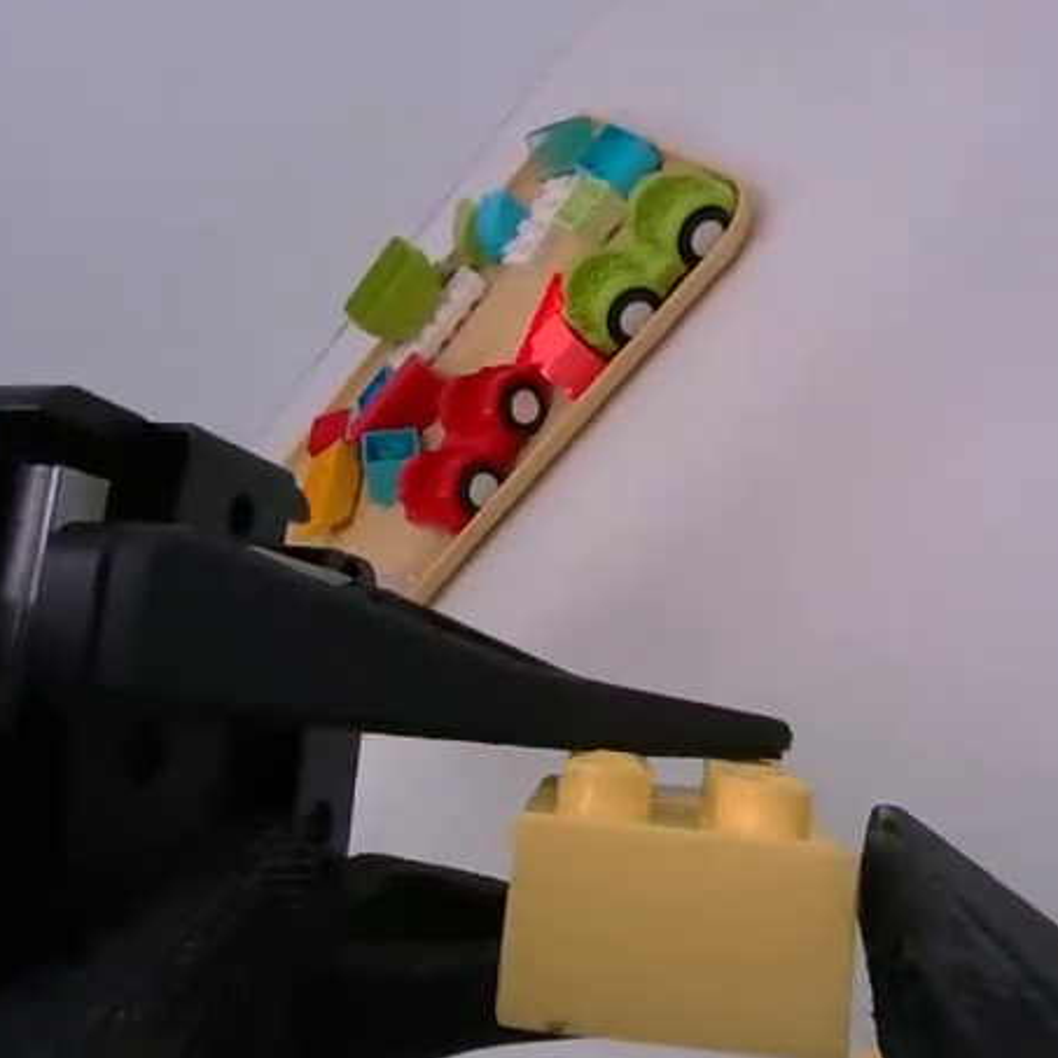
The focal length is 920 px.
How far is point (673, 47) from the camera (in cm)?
58.8
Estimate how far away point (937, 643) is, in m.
0.263
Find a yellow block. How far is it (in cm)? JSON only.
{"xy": [330, 482], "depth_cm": 57.6}
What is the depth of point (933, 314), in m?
0.325
